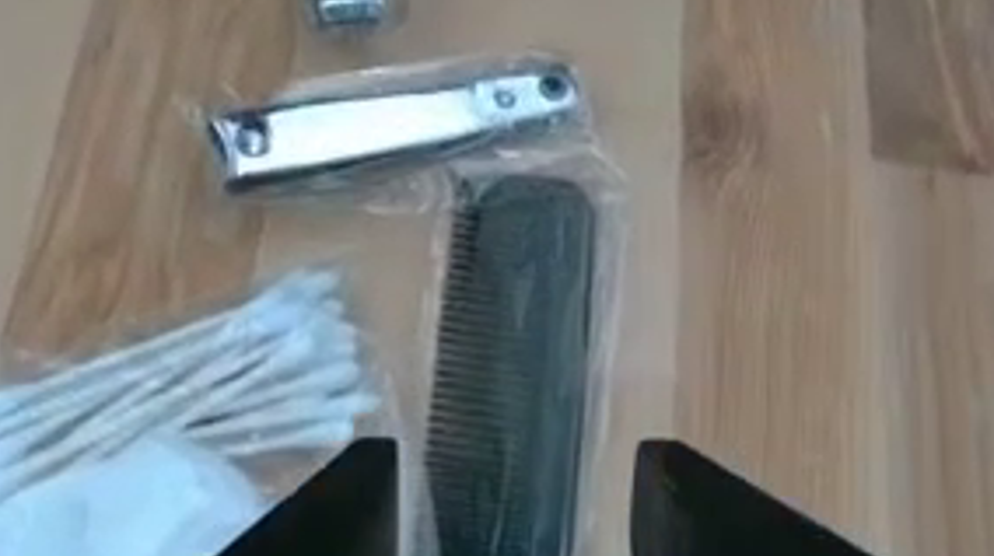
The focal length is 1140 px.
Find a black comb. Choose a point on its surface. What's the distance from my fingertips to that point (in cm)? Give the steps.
Where the fingertips would meet: pixel (518, 486), depth ≈ 10.9 cm
Black comb: pixel (523, 239), depth ≈ 23.9 cm
Forward = object depth − fingertip depth = 23.9 − 10.9 = 13.0 cm
Right of the fingertips ≈ 1.4 cm
Down from the fingertips ≈ -2.9 cm
Total distance = √(forward² + right² + down²) = √(13.0² + 1.4² + (-2.9)²) = 13.4 cm
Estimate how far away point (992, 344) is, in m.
0.24
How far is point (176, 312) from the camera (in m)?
0.23
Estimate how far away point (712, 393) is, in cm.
22.9
